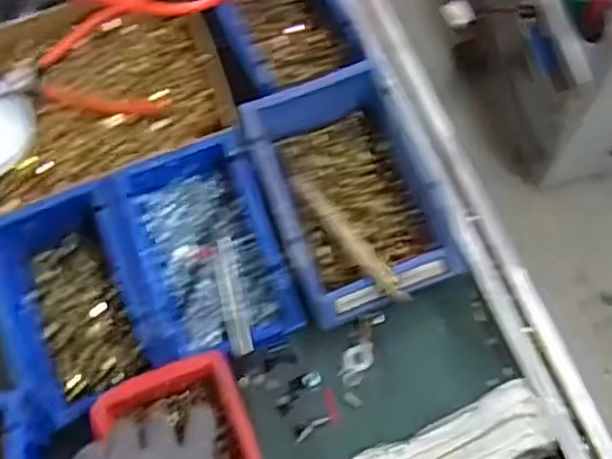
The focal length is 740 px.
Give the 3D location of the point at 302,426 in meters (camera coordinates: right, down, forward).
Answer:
(-0.002, 0.151, 0.578)

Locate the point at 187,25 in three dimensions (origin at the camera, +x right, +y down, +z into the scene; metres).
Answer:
(-0.102, -0.177, 0.645)

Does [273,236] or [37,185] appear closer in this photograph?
[273,236]

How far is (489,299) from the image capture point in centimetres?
62.9

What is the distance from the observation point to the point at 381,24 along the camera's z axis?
0.714 meters

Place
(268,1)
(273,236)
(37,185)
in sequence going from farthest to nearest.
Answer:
(268,1) → (37,185) → (273,236)

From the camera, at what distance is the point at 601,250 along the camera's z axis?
2.010ft

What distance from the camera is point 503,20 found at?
69.9 cm

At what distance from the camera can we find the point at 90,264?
1.999ft

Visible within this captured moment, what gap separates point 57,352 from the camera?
0.588 meters

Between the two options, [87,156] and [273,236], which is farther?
[87,156]

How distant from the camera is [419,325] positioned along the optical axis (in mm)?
593

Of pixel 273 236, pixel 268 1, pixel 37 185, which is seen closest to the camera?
pixel 273 236

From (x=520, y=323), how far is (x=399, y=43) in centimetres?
28.8

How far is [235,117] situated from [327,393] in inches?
9.13

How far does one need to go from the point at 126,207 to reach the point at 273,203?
4.36 inches

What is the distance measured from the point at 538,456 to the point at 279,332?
216mm

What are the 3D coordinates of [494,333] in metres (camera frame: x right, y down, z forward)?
(0.151, 0.083, 0.590)

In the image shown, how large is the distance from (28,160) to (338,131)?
25.6cm

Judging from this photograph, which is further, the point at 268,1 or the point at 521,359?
the point at 268,1

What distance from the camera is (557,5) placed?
515mm

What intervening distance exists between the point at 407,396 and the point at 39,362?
27.9 cm

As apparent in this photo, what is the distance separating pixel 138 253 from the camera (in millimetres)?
564
